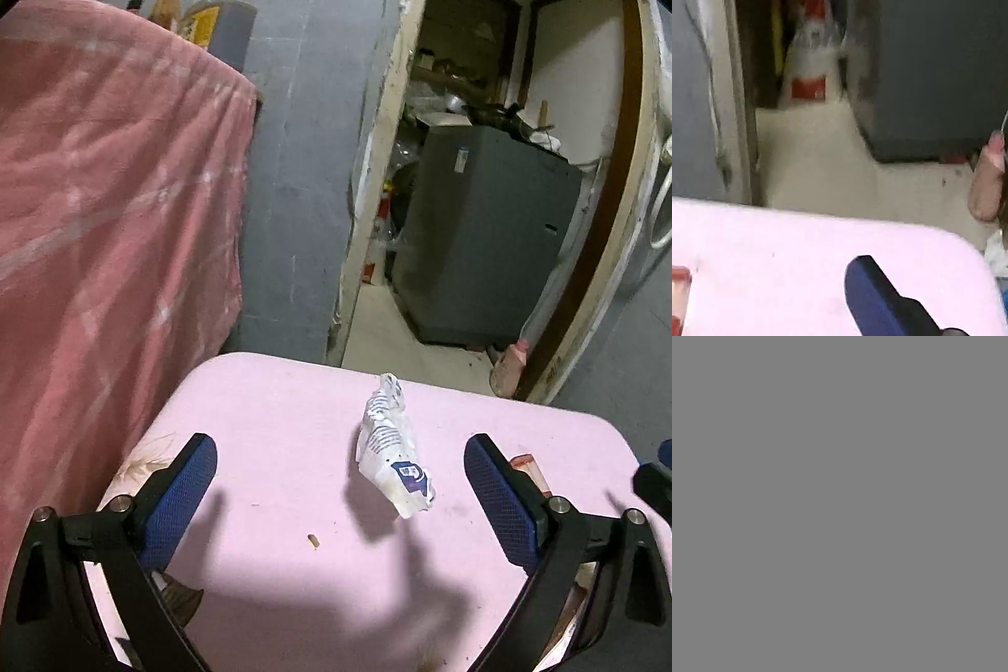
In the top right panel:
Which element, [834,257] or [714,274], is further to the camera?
[834,257]

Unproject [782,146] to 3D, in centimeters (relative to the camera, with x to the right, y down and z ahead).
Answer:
(-19.8, -7.4, 130.1)

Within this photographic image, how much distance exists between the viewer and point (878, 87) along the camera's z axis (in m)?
1.065

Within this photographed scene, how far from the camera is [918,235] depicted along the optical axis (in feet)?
0.826

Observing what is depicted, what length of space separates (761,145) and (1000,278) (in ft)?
2.881

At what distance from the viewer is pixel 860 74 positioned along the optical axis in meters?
1.284

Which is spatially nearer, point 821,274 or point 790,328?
point 790,328

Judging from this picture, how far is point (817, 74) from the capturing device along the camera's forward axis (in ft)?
5.104

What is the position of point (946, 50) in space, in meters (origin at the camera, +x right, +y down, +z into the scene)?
(0.316, -0.315, 1.025)

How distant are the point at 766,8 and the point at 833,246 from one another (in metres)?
1.286

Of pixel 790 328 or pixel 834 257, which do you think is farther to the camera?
pixel 834 257

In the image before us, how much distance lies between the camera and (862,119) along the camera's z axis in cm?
130.7

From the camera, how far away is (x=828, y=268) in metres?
0.223

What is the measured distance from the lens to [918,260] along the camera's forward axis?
0.762ft

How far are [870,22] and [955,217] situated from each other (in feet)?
1.931

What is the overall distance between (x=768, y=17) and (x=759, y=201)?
761mm

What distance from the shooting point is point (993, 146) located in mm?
934

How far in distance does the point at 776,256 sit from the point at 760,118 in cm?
129.6

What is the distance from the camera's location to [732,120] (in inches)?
27.54

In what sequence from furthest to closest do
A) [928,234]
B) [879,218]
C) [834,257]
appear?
[879,218] → [928,234] → [834,257]

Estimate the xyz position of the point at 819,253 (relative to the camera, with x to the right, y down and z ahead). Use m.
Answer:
(-0.011, 0.052, 0.232)

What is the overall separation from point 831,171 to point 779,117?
1.376 ft

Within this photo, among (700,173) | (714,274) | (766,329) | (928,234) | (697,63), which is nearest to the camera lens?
(766,329)
